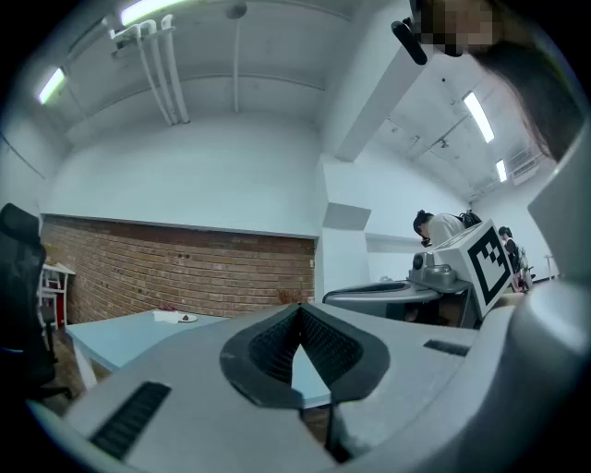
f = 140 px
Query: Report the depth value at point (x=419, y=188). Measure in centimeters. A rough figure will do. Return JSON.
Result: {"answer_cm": 179}
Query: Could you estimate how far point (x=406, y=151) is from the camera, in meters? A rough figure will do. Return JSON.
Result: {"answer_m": 1.86}
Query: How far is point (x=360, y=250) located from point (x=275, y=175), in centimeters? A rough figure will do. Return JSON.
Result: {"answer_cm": 101}
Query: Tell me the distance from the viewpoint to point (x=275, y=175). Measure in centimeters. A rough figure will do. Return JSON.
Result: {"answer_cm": 122}
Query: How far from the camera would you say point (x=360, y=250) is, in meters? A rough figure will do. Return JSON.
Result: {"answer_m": 1.10}
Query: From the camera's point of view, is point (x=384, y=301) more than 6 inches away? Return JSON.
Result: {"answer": false}
